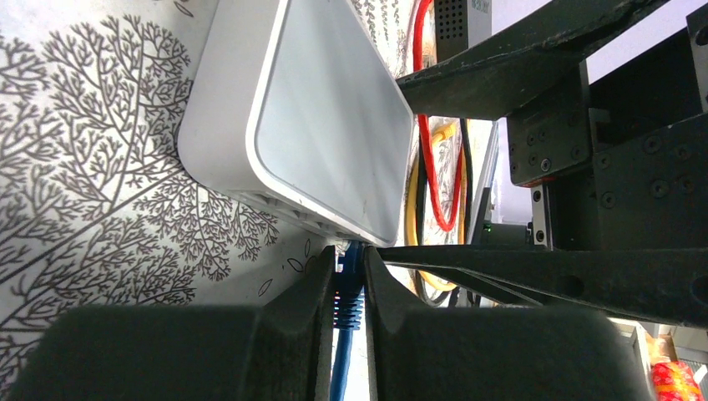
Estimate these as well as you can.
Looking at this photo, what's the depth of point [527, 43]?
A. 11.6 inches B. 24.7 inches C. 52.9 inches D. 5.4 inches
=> D
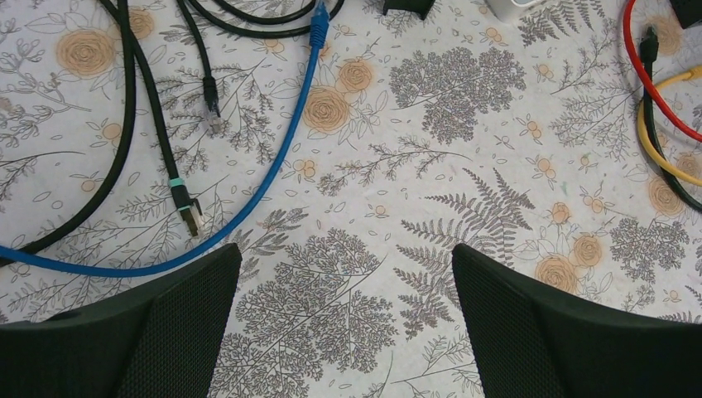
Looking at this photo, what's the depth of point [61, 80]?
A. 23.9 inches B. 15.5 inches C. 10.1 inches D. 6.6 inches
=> C
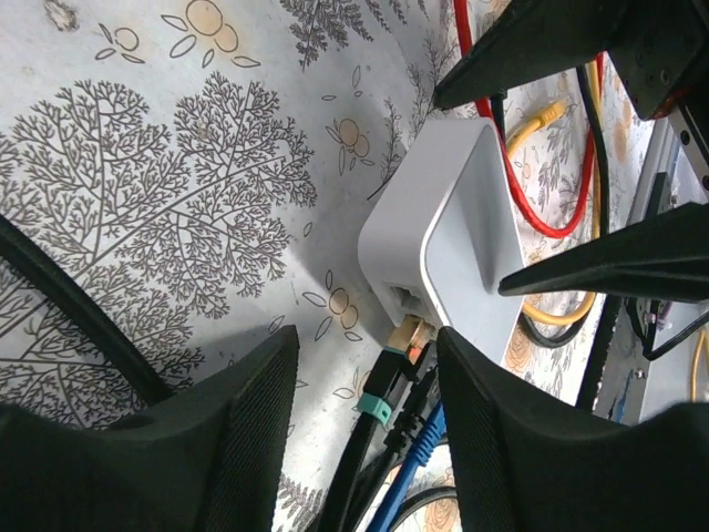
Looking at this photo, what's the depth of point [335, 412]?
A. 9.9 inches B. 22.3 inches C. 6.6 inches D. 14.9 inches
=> C
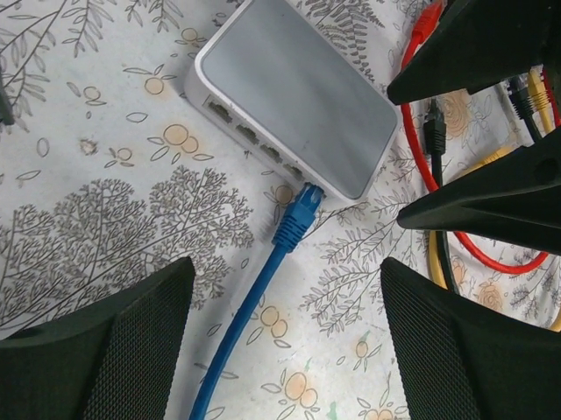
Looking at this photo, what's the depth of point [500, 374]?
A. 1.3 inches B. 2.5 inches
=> B
